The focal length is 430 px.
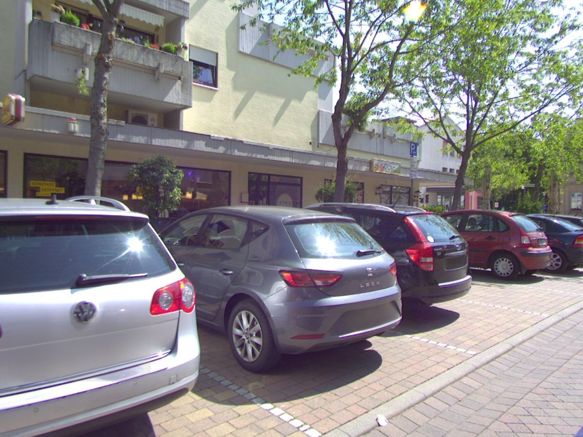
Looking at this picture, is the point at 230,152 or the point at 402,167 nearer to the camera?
the point at 230,152

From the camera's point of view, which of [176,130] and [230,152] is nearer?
[176,130]

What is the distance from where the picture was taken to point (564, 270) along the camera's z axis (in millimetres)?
11413

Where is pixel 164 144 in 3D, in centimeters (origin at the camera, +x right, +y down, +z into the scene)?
(-335, -187, 1095)

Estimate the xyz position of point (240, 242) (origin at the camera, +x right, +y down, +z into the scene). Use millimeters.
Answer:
(-536, 243, 4442)

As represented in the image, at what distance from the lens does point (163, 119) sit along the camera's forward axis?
13172 millimetres

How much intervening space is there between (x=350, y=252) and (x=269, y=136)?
12826mm

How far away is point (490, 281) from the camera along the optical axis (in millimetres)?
9237

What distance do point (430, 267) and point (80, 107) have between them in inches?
402

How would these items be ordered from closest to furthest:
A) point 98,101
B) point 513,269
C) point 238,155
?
point 98,101
point 513,269
point 238,155

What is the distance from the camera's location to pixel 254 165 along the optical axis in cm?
1584

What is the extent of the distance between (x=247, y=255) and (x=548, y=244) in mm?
8380

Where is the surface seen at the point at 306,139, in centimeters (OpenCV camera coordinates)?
(58, -316, 1775)

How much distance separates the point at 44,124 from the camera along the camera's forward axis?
8963mm

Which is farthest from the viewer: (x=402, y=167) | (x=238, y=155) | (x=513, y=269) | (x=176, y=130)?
(x=402, y=167)

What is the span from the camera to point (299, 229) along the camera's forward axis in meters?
3.98

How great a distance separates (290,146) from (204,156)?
2.86m

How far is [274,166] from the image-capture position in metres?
16.5

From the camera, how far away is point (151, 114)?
1212 cm

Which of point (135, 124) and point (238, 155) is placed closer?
point (135, 124)

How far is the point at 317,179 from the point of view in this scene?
18.3 meters

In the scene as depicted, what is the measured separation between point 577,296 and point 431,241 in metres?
3.99

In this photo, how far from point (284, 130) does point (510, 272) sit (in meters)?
9.83
